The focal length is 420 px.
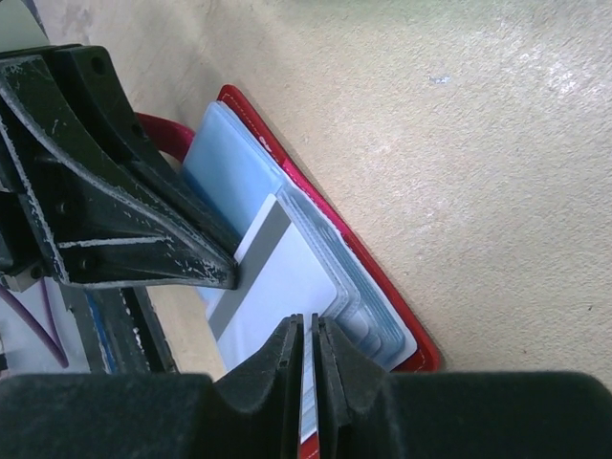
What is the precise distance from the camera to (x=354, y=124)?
0.511 feet

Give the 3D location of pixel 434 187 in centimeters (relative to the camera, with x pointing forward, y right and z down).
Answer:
(13.4, 4.2, -1.4)

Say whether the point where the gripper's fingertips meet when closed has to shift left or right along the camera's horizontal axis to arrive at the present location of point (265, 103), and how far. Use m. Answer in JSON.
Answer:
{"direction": "left", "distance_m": 0.020}

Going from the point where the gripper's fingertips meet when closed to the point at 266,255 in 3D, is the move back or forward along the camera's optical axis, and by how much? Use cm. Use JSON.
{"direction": "forward", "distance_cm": 2.6}

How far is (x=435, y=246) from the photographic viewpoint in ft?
0.444

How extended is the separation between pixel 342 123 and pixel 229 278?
0.273ft

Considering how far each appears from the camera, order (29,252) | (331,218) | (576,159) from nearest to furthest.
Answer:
(576,159) < (331,218) < (29,252)

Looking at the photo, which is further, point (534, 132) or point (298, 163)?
point (298, 163)

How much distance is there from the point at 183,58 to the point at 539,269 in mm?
215

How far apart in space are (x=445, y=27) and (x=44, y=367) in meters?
0.583

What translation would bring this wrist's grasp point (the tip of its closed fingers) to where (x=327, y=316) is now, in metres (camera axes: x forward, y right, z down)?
(0.004, 0.007, 0.003)

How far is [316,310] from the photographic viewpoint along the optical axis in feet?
0.508

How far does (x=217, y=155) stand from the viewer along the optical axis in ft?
0.658

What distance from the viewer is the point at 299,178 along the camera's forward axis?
173 millimetres

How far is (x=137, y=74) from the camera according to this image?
28.4 cm

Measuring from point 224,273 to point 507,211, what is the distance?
11.8 centimetres

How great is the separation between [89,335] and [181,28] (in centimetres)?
28.3

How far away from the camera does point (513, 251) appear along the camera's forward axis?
0.387 ft

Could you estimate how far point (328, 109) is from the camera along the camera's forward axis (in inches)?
6.47

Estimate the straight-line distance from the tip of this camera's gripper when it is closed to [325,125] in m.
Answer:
0.072

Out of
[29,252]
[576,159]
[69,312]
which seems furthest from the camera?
[69,312]

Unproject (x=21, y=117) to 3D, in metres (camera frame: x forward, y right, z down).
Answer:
(0.153, -0.104, -0.041)

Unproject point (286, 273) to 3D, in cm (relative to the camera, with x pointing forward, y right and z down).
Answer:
(16.6, -0.8, 1.7)

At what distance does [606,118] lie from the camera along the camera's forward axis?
0.100m

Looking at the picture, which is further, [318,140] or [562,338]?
[318,140]

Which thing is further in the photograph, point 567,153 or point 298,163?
point 298,163
